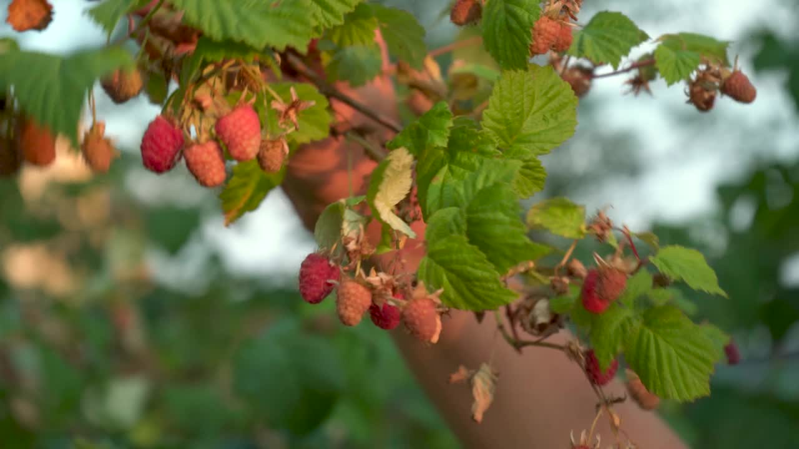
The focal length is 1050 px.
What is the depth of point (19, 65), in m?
0.359
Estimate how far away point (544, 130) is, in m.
0.413
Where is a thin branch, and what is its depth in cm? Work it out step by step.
Pixel: (339, 94)
Opposite edges: (287, 59), (398, 132)
Span in pixels = √((398 - 287)² + (132 - 59)²) = 133 px
Actual span ≈ 6.1 cm
Distance = focal length · actual span / span in pixels = 1050 · 6.1 / 133 = 48.2 cm
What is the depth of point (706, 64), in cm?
47.7
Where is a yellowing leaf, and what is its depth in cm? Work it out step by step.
Pixel: (391, 188)
Opposite edges: (389, 225), (394, 149)
Span in pixels = √((394 - 389)² + (225 - 149)²) = 76 px
Actual span ≈ 2.8 cm
Distance = focal length · actual span / span in pixels = 1050 · 2.8 / 76 = 38.7 cm
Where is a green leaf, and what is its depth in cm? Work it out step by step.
Pixel: (530, 111)
Opposite edges: (487, 130), (573, 93)
Span in pixels = √((573 - 487)² + (130 - 93)²) = 94 px
Actual span ≈ 3.7 cm
Distance = focal length · actual span / span in pixels = 1050 · 3.7 / 94 = 41.3 cm
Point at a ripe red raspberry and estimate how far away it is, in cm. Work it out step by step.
Pixel: (161, 145)
Opposite edges: (157, 173), (165, 118)
Span in pixels = √((165 - 157)² + (173 - 118)²) = 56 px
Actual span ≈ 2.0 cm
Distance = focal length · actual span / span in pixels = 1050 · 2.0 / 56 = 37.5 cm
